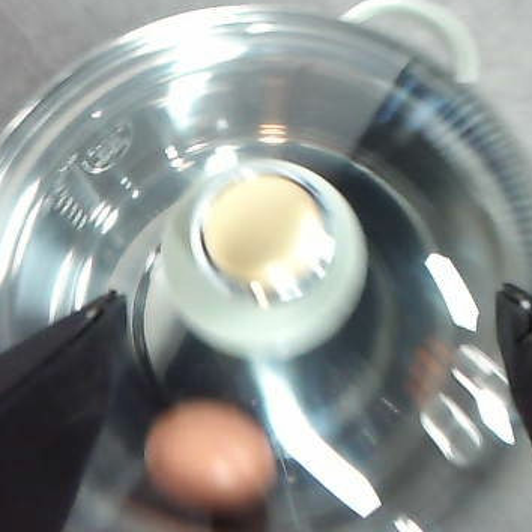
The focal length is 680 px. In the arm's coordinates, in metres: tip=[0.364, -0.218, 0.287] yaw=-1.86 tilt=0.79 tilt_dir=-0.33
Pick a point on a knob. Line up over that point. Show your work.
Knob: pixel (266, 259)
Going straight down, the gripper lands at: (298, 420)
Gap right in the picture ≈ -0.012 m
Gap up in the picture ≈ 0.034 m
Picture right, in the arm's axes = (cos(yaw), sin(yaw)) = (cos(-1.86), sin(-1.86)) = (-0.285, -0.958)
Picture up, in the arm's axes = (-sin(yaw), cos(yaw)) = (0.958, -0.285)
Move = gap right × picture right + gap up × picture up = -0.012 × (-0.285, -0.958) + 0.034 × (0.958, -0.285) = (0.036, 0.002) m
New position = tip + move = (0.364, -0.218) + (0.036, 0.002) = (0.400, -0.216) m
Length of the move = √(0.036² + 0.002²) = 0.036 m
Lined up before the move (within 0.02 m)? 0.036 ≥ 0.02, so no
